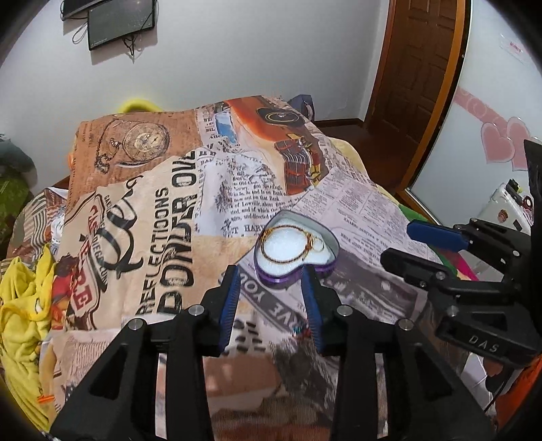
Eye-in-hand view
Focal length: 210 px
If I'm looking through this camera, how far away is pixel (163, 194)?
A) 203 millimeters
B) 620 millimeters
C) 295 millimeters
D) 428 millimeters
=> C)
How far off is pixel (276, 93) from whoever took this picture?
A) 1374 millimeters
B) 687 millimeters
=> A)
Let me know the depth of pixel (248, 154).
A) 378 millimeters
B) 676 millimeters
=> A)
Need depth of pixel (167, 174) from the camera.
A) 309 millimeters
B) 167 millimeters
=> A)
Checking: how far is pixel (278, 227) from my camera right now?
A) 441 millimeters
B) 270 millimeters
=> B)
